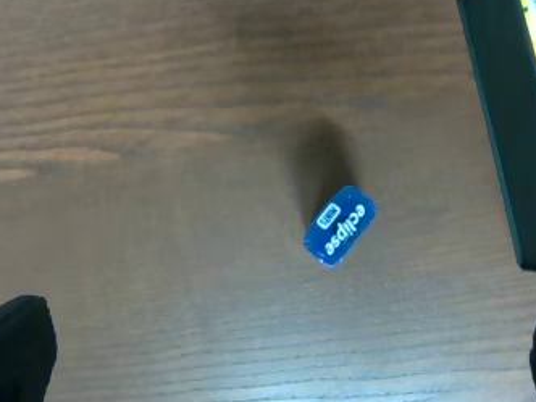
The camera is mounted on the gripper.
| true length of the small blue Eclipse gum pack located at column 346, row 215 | 3.9 cm. |
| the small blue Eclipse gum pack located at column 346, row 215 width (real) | 2.3 cm. |
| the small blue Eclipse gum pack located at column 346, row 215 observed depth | 25.7 cm. |
